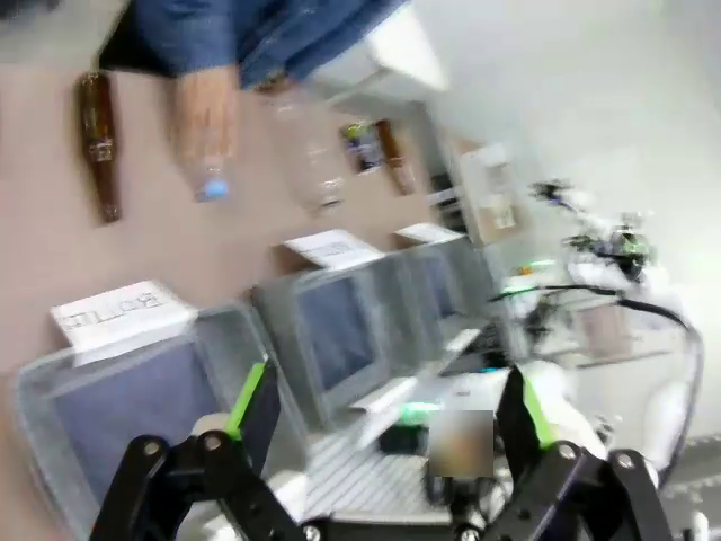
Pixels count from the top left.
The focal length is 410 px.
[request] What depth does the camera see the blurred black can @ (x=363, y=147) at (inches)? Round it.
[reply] 33
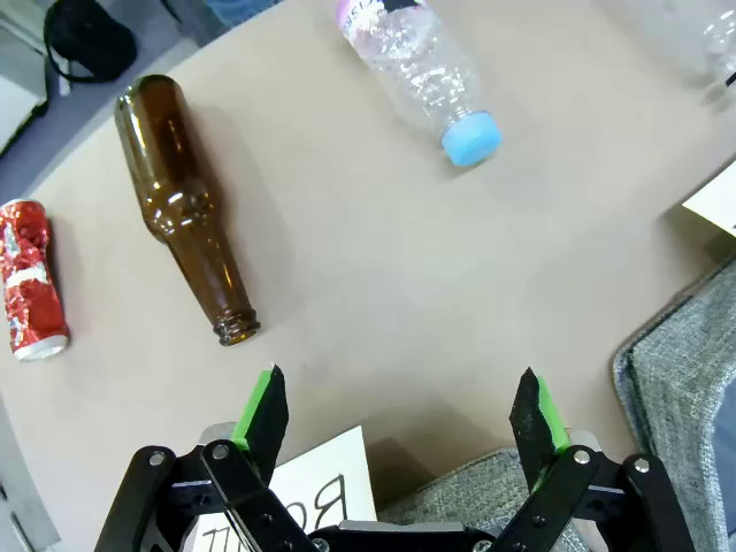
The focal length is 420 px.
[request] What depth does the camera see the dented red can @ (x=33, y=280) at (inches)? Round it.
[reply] 10
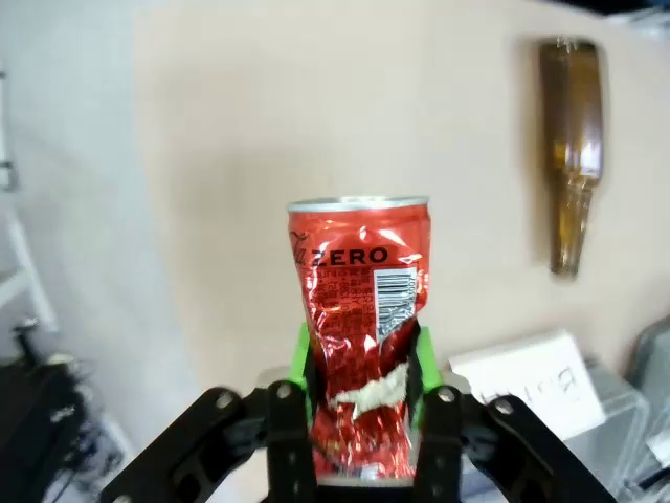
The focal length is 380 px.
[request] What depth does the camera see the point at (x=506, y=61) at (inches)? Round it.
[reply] 10
